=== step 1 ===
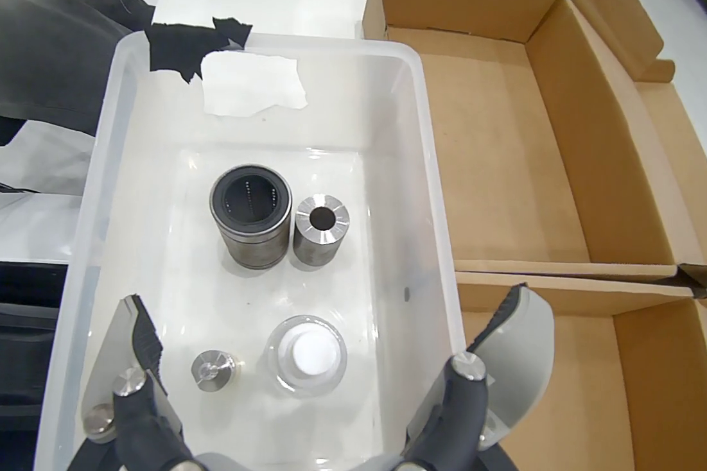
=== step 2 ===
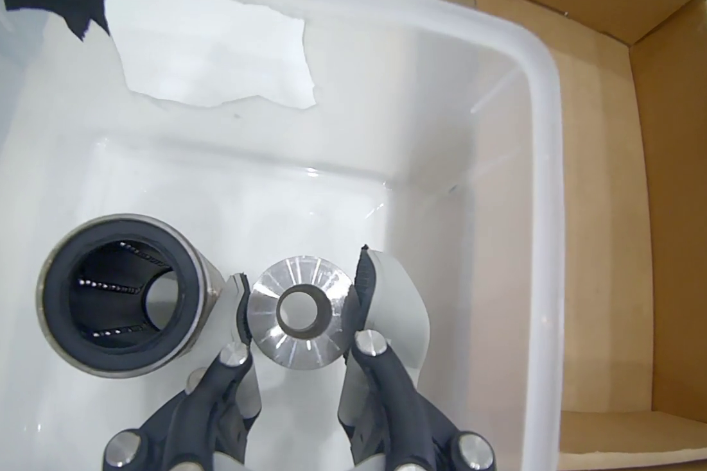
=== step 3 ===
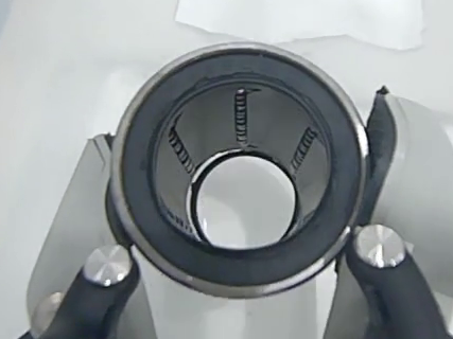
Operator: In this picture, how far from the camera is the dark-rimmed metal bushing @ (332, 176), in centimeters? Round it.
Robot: roughly 10 cm
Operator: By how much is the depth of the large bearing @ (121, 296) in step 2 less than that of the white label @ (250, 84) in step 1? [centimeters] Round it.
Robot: 9 cm
